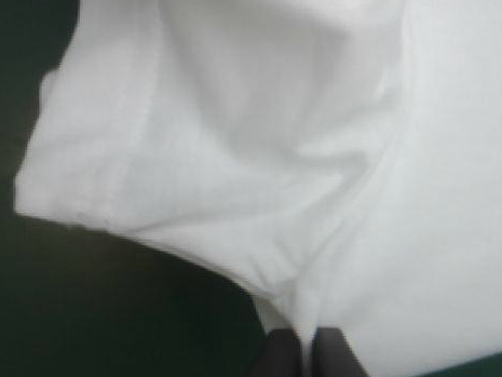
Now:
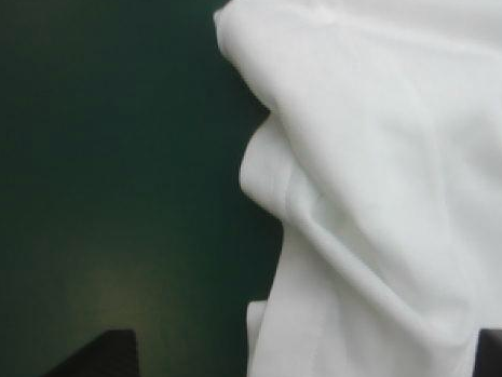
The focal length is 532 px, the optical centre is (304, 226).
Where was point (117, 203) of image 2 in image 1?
out of view
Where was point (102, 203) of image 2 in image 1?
out of view
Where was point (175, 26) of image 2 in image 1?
out of view
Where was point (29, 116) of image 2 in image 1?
out of view
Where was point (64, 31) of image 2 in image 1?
out of view
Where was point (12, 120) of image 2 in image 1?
out of view
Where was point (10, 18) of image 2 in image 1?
out of view
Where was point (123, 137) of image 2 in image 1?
out of view
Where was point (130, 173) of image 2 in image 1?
out of view
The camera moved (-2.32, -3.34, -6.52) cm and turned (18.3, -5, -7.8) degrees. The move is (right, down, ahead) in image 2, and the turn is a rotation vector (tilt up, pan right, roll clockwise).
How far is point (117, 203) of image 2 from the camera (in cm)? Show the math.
In image 1: out of view, so can't triangulate
Depth ≈ 23.1 cm
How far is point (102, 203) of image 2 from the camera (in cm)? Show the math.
In image 1: out of view, so can't triangulate
Depth ≈ 23.2 cm
